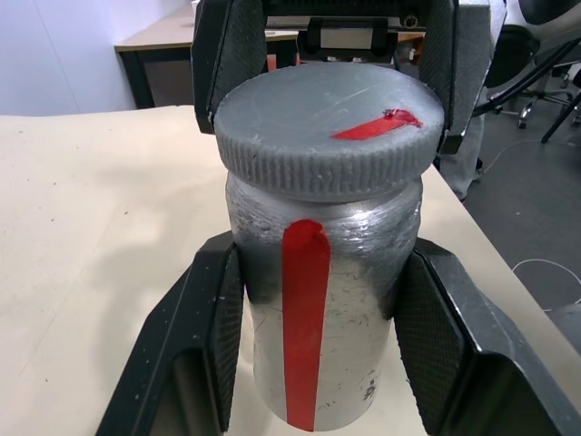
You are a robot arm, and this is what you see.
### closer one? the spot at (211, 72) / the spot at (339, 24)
The spot at (211, 72).

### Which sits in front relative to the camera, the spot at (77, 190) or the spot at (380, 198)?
The spot at (380, 198).

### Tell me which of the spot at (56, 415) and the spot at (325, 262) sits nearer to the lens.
The spot at (325, 262).

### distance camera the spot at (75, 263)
34.3 centimeters.

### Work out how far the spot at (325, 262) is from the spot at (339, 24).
9.7 centimeters.

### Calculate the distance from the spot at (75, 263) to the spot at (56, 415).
15.3 centimeters.

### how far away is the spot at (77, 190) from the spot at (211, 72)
44.9 centimeters.

